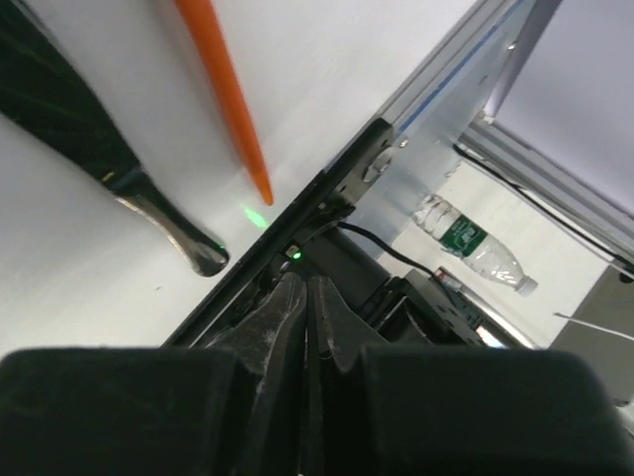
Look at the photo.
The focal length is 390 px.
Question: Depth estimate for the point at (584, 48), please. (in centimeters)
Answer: 33.1 centimeters

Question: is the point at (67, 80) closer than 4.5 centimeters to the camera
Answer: no

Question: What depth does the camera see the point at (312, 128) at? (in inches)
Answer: 7.1 inches

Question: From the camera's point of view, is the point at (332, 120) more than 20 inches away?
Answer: no

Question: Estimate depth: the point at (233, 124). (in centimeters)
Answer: 12.5 centimeters

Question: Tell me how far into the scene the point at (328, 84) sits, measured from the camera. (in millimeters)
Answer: 164 millimeters

